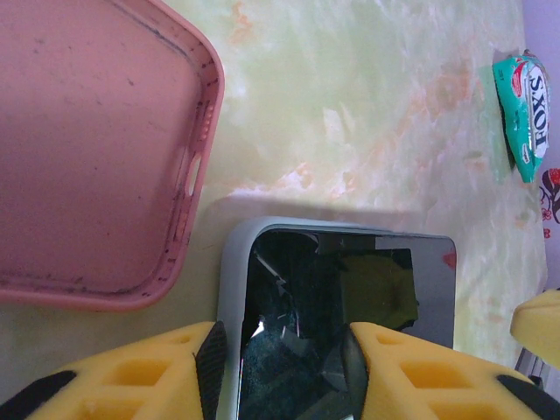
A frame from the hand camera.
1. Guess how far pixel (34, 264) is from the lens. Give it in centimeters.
7.0
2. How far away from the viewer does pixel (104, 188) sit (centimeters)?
8.1
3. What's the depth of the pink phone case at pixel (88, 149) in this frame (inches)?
3.1
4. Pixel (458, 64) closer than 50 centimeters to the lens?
yes
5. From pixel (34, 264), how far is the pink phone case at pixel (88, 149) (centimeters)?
2.7
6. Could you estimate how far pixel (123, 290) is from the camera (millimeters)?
83
